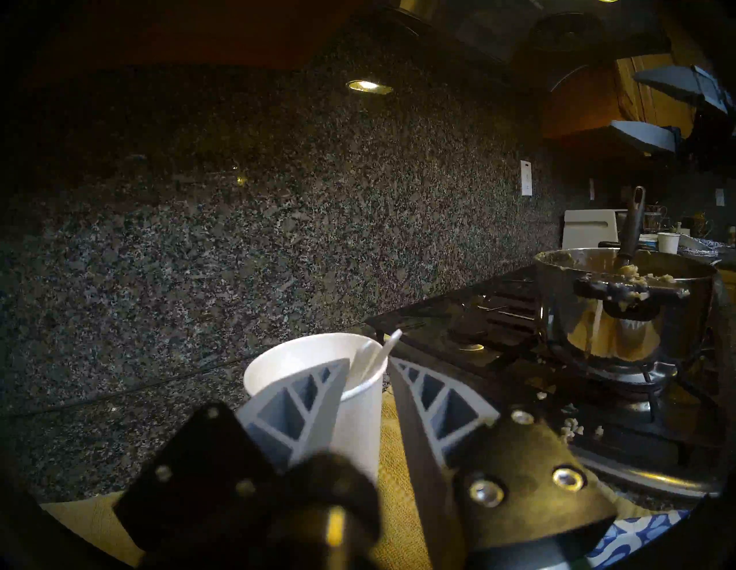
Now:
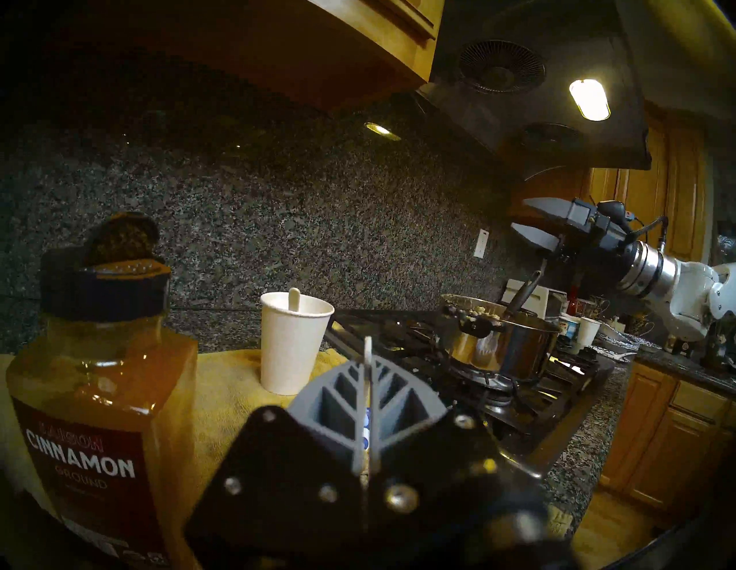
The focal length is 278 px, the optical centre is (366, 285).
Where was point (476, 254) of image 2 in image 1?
[524, 192]
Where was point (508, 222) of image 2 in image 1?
[547, 145]
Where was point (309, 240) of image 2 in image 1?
[321, 237]
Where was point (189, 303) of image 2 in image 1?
[195, 365]
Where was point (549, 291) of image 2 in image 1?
[615, 212]
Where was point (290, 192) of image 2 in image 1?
[276, 182]
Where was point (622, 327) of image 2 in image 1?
[688, 232]
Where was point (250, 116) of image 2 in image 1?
[190, 102]
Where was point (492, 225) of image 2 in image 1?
[531, 153]
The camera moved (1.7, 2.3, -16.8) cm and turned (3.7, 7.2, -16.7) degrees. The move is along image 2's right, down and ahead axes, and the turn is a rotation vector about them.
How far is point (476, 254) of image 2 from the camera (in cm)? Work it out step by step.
In image 1: (524, 192)
Lens distortion: too large to triangulate
Depth ≈ 111.1 cm
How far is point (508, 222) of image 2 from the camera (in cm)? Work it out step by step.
In image 1: (547, 145)
Lens distortion: too large to triangulate
Depth ≈ 120.8 cm
